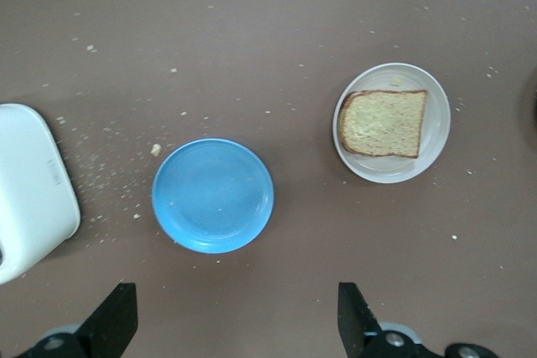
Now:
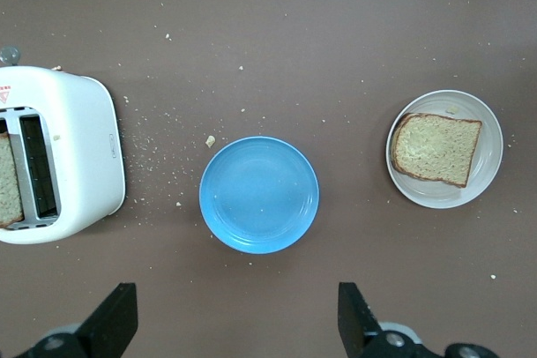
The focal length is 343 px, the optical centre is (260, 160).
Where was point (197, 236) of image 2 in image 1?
[161, 244]
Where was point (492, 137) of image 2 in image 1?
[439, 105]
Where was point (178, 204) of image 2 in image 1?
[136, 216]
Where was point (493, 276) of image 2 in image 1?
[454, 236]
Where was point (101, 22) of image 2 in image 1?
[16, 42]
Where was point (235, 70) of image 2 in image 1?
[168, 73]
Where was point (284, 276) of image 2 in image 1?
[253, 268]
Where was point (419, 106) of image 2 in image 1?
[362, 83]
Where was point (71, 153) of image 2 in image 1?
[2, 196]
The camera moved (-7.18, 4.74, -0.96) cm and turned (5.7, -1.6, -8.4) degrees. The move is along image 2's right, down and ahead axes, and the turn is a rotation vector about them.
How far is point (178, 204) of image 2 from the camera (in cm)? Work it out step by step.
Match in image 1: (136, 216)
Lens distortion: small
With the camera's turn undone = (136, 216) rotated by (-5.7, 1.6, 8.4) degrees = (135, 232)
Disparity in x = 135 - 178 = -43 px
Pixels from centre = 135 - 260 = -125 px
Depth = (focal length · move right - pixels from centre · move ahead) / disparity = (343 · (-7.18) - (-125) · (-0.96)) / (-43) = (-2462.74 - 120) / (-43) = -2582.74 / (-43) = 60.1 cm
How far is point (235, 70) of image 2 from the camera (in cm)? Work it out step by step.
Match in image 1: (168, 73)
Lens distortion: small
With the camera's turn undone = (168, 73) rotated by (-5.7, 1.6, 8.4) degrees = (191, 98)
Disparity in x = 191 - 235 = -44 px
Pixels from centre = 191 - 260 = -69 px
Depth = (focal length · move right - pixels from centre · move ahead) / disparity = (343 · (-7.18) - (-69) · (-0.96)) / (-44) = (-2462.74 - 66.24) / (-44) = -2528.98 / (-44) = 57.5 cm
